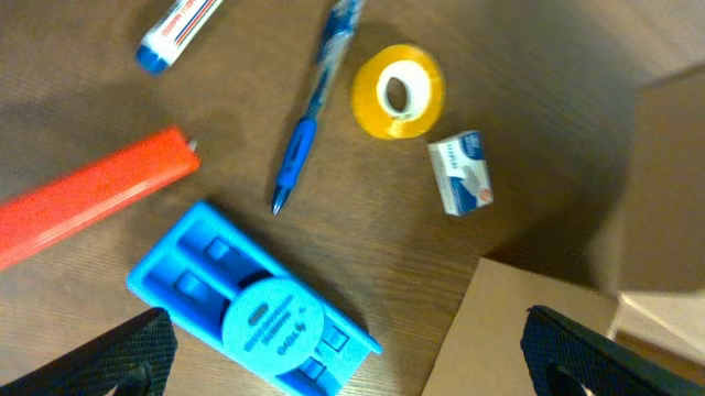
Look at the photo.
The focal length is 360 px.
Question: What lateral offset separates the blue case at (206,275) from the gripper's fingertips?
[A] left by 0.07m
[B] right by 0.07m
Answer: A

Question: The blue pen at (338,32): how do the jaws need to move on all three axes to get there?
[A] left by 0.01m, then down by 0.07m, then forward by 0.16m
[B] left by 0.01m, then up by 0.07m, then forward by 0.16m
Answer: B

Question: Please give the horizontal and the vertical move that line up the jaws with the yellow tape roll at (402,62).
[A] left by 0.03m, then up by 0.05m
[B] right by 0.03m, then up by 0.05m
[C] right by 0.03m, then down by 0.05m
[D] left by 0.03m, then down by 0.05m
Answer: B

Question: how far forward must the claw go to be level with the blue case at (206,275)
[A] 0.03m
[B] 0.07m
Answer: B

